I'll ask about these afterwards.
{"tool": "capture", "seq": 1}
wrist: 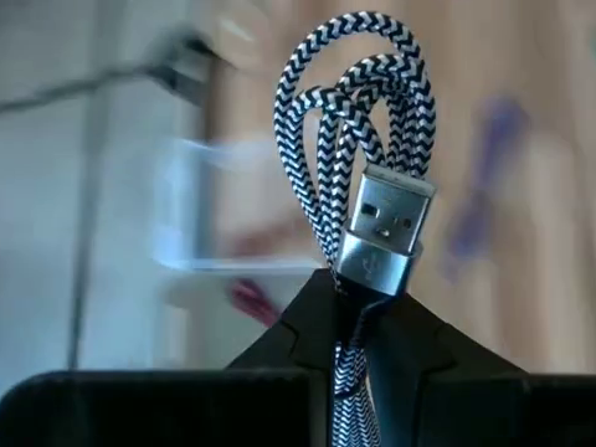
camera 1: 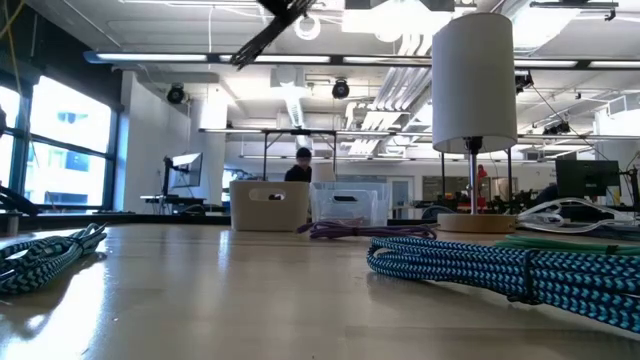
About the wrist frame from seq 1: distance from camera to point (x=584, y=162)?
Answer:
34.7 cm.
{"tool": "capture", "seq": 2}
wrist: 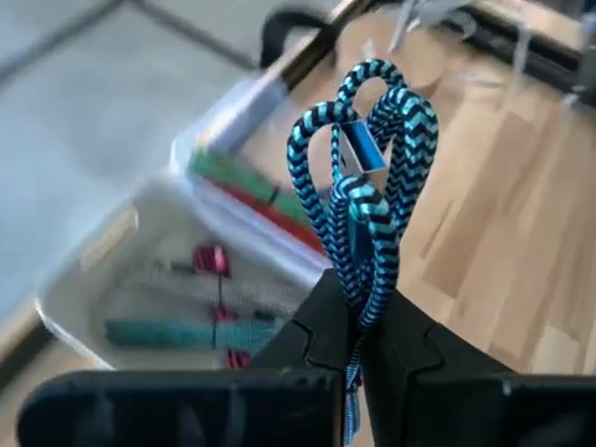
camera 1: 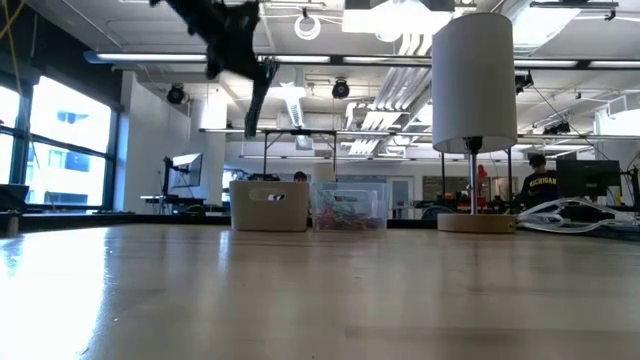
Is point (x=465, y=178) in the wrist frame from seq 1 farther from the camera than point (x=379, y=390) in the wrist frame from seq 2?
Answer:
Yep.
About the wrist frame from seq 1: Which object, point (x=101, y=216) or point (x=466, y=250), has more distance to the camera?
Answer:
Point (x=101, y=216).
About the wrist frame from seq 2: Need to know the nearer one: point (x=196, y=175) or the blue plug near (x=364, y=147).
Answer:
The blue plug near (x=364, y=147).
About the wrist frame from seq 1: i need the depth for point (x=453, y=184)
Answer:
39.4 cm.
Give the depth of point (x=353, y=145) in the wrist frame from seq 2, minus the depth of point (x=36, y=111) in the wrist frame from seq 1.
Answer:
-193.2 cm.
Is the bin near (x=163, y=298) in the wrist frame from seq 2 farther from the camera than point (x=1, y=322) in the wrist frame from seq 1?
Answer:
Nope.
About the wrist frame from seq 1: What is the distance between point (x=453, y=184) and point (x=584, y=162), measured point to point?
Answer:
11.3 cm.
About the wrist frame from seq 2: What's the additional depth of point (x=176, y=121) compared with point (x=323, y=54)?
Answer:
103.5 cm.
